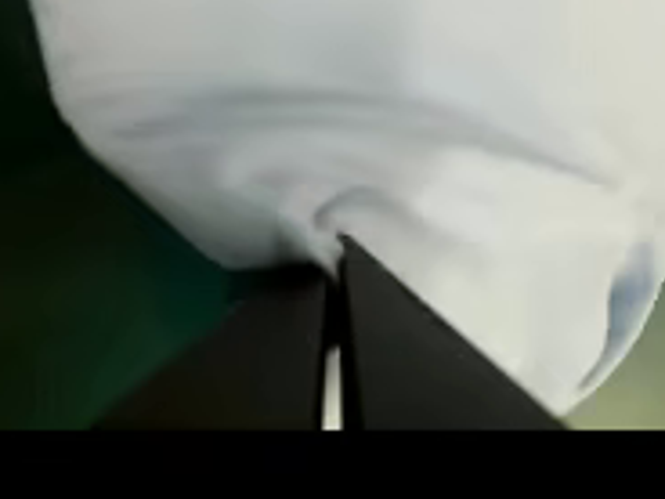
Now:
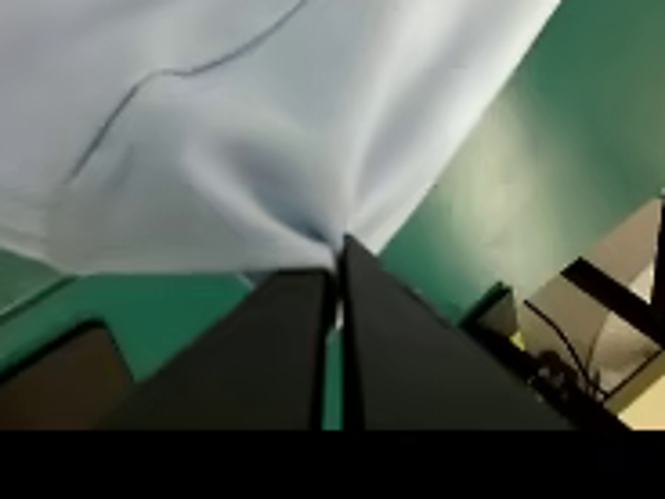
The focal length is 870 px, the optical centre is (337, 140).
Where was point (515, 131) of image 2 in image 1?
out of view
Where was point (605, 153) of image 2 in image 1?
out of view
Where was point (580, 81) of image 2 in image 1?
out of view
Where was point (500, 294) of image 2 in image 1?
out of view
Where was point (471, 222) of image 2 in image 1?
out of view
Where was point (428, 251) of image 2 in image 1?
out of view
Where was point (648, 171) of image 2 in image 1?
out of view
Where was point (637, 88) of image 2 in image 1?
out of view
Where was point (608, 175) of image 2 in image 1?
out of view
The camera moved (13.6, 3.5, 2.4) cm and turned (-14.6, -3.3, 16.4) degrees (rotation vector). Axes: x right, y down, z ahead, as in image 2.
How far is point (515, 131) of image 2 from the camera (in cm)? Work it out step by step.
Match in image 1: out of view, so can't triangulate
Depth by eye ≈ 42.4 cm
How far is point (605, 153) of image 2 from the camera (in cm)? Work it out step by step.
Match in image 1: out of view, so can't triangulate
Depth by eye ≈ 47.8 cm
